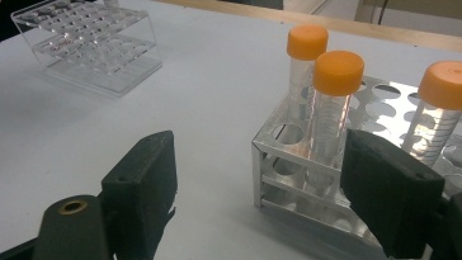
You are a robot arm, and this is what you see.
Q: Planning a pinch grasp: is the cap near column 339, row 65 narrower than the 4 cm finger gap?
A: yep
Q: Any idea how far the cap near column 339, row 65 is from the orange-capped tube near column 456, row 79? In cm, please. Round it.
A: I get 4 cm.
Q: Camera-to-orange-capped tube near column 456, row 79 range? In cm, please. Round it.
A: Close to 10 cm.
